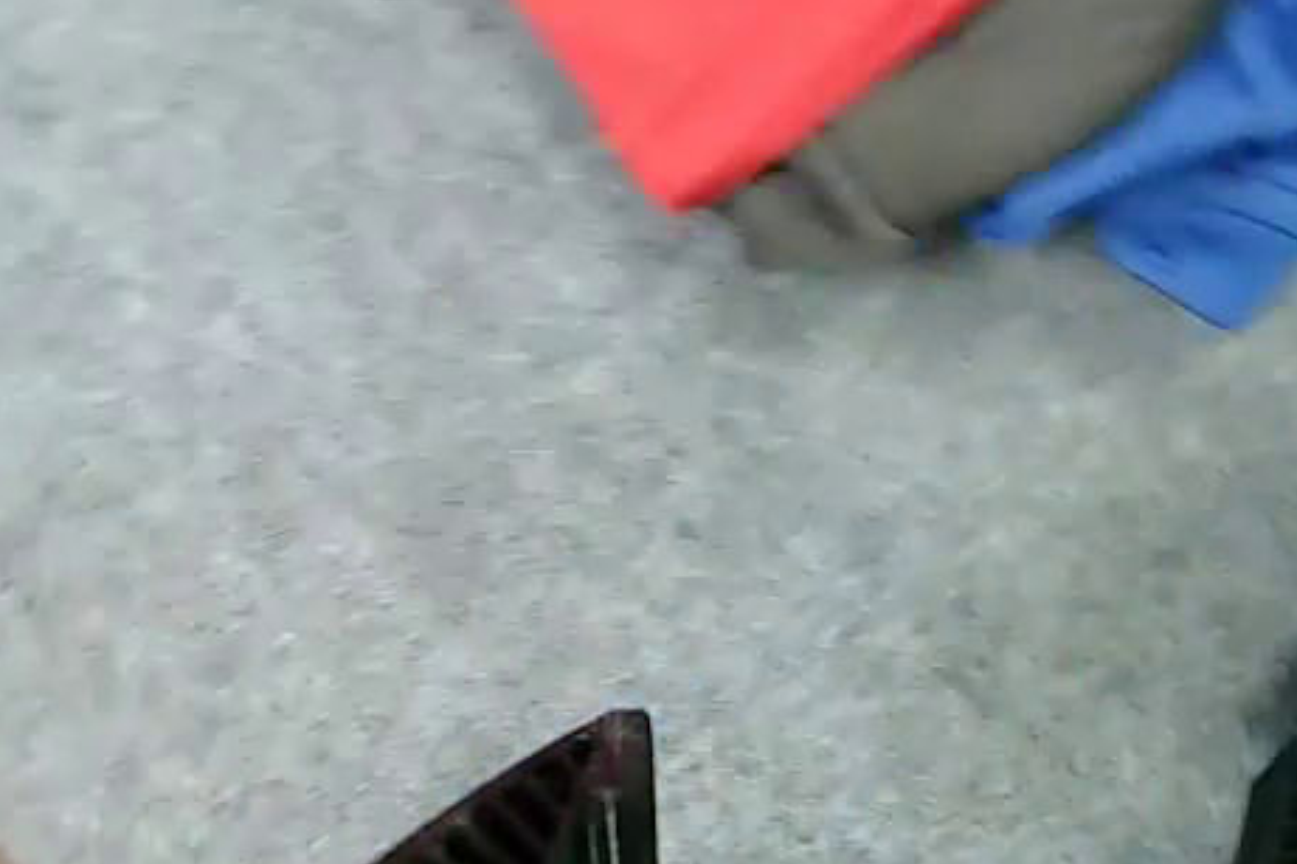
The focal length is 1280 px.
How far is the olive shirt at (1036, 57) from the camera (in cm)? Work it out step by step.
Actual span ~ 2.2 cm
Opposite edges: (990, 0), (1097, 131)
Span in pixels = sqrt((1097 - 990)**2 + (131 - 0)**2) = 169 px
Distance = focal length * actual span / span in pixels = 1280 * 2.2 / 169 = 16.7 cm
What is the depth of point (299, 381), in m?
0.23
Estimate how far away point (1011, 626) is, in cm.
24.4
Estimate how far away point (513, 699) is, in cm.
24.8
